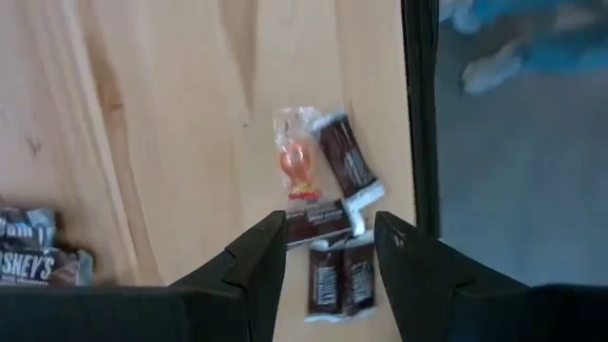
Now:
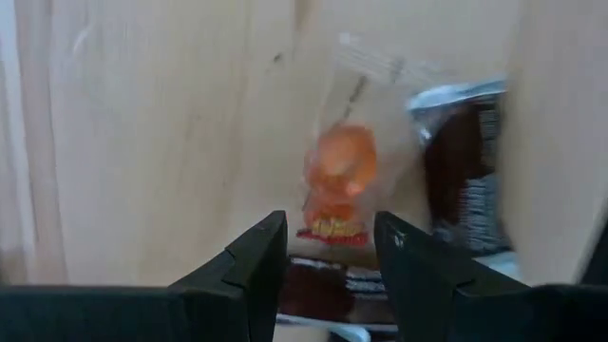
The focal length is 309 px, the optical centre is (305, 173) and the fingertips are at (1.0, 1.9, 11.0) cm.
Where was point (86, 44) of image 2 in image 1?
[149, 138]
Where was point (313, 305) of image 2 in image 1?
[298, 235]
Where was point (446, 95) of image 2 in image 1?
[322, 122]
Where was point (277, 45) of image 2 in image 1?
[242, 119]
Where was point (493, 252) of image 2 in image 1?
[369, 183]
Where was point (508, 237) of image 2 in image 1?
[373, 174]
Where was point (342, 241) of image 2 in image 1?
[309, 196]
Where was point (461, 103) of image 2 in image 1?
[329, 123]
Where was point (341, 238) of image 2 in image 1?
[308, 195]
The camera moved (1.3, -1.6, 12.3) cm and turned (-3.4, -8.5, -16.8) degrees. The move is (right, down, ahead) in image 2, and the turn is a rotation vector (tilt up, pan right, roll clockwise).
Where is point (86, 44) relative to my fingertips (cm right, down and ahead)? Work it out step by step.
Match in image 1: (149, 138)
Lens distortion: small
Corrected for the turn = (149, 138) rotated by (3.4, 8.5, 16.8) degrees = (219, 87)
Disparity in x = 219 - 86 = 133 px
Pixels from centre = 219 - 305 = -86 px
Depth = (focal length × move right - pixels from centre × move ahead) / disparity = (309 × 1.3 - (-86) × 12.3) / 133 = (401.7 - (-1057.8)) / 133 = 1459.5 / 133 = 11.0 cm
Right of the camera = (x - centre x) × depth / focal length = (86 - 305) × 11.0 / 309 = -7.8 cm
Down from the camera = (y - centre y) × depth / focal length = (44 - 173) × 11.0 / 309 = -4.6 cm
From the fingertips = (right, down, depth) - fingertips = (-7.8, -4.6, 11.0) - (1.0, 1.9, 11.0) = (-8.8, -6.5, 0.0) cm
Between the fingers? no
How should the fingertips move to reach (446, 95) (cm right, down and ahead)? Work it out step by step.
Match in image 1: (322, 122)
Lens distortion: small
Corrected for the turn = (322, 122) rotated by (3.4, 8.5, 16.8) degrees = (386, 116)
Disparity in x = 386 - 446 = -60 px
Pixels from centre = 386 - 305 = 81 px
Depth = (focal length × move right - pixels from centre × move ahead) / disparity = (309 × 1.3 - 81 × 12.3) / (-60) = (401.7 - 996.3) / (-60) = -594.6 / (-60) = 9.9 cm
Right of the camera = (x - centre x) × depth / focal length = (446 - 305) × 9.9 / 309 = 4.5 cm
Down from the camera = (y - centre y) × depth / focal length = (95 - 173) × 9.9 / 309 = -2.5 cm
From the fingertips = (right, down, depth) - fingertips = (4.5, -2.5, 9.9) - (1.0, 1.9, 11.0) = (3.5, -4.4, -1.1) cm
Between the fingers? no
